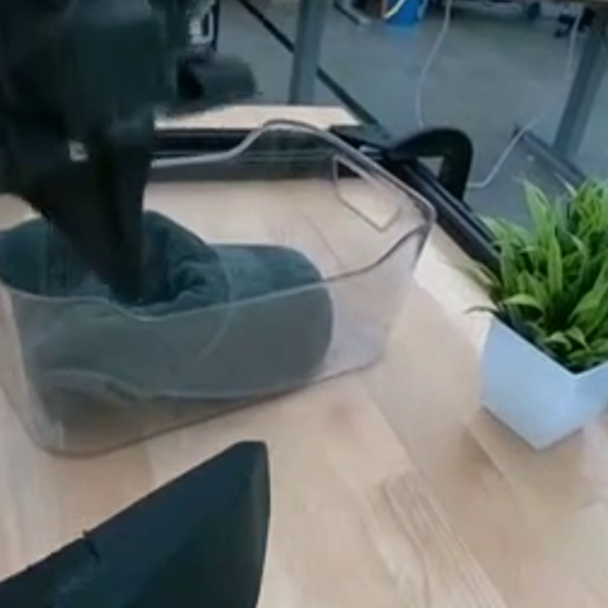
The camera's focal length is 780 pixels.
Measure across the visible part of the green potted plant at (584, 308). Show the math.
Actual size ~ 14.1 cm
Opposite edges: (582, 187), (586, 421)
Apparent size = sqrt((586 - 582)**2 + (421 - 187)**2) = 234 px
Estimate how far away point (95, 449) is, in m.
0.411
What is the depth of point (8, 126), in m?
0.330
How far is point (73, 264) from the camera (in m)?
0.389
